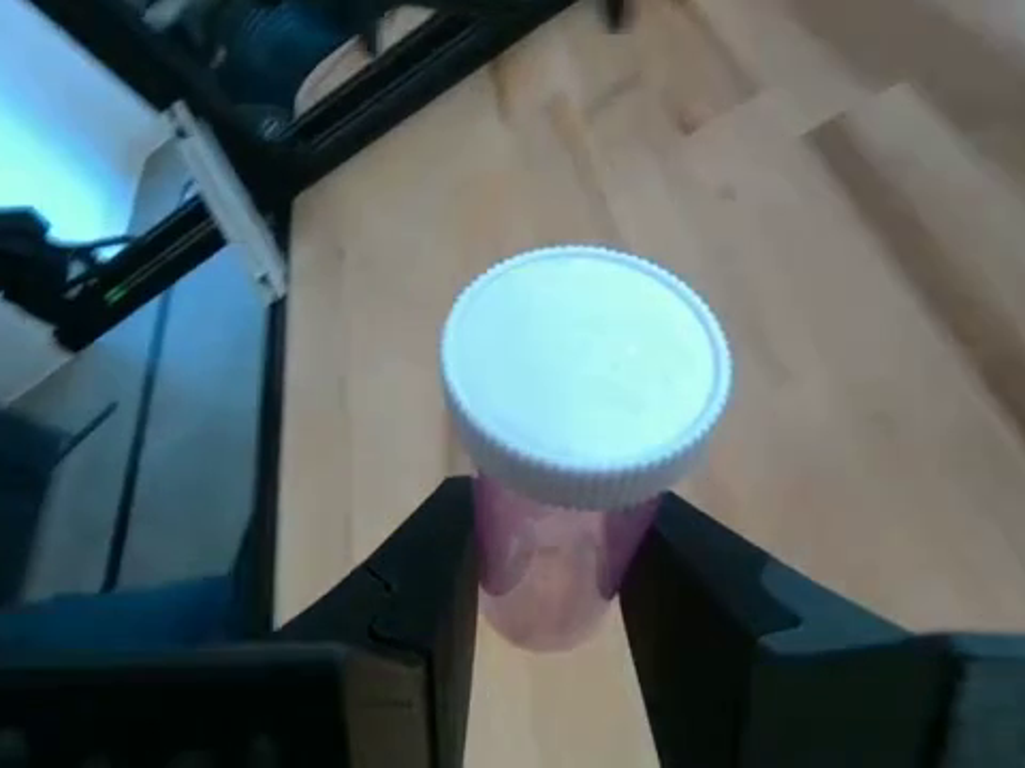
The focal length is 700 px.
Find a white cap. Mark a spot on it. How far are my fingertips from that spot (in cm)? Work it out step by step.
Where the fingertips would meet: at (550, 502), depth: about 10.9 cm
White cap: at (586, 355), depth: about 6.4 cm
Ahead = object depth - fingertip depth = 6.4 - 10.9 = -4.5 cm
Right of the fingertips: about -0.1 cm
Down from the fingertips: about -2.1 cm
Distance = sqrt(ahead^2 + right^2 + down^2) = sqrt((-4.5)^2 + (-0.1)^2 + (-2.1)^2) = 5.0 cm
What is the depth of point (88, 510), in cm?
211.7
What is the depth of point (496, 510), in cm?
7.5
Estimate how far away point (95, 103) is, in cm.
281.2
